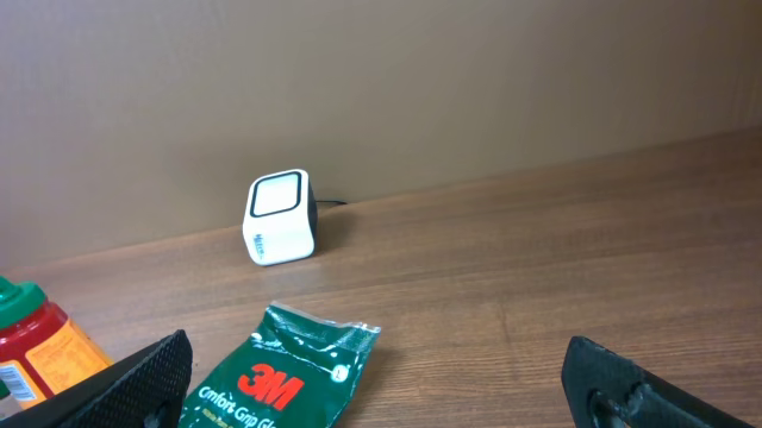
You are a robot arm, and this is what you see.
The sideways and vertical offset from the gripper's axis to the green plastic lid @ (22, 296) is 22.3 cm left and 7.6 cm down.
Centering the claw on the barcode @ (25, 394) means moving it 22.1 cm left and 13.2 cm down.
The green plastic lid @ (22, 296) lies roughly 26.5 cm from the fingertips.
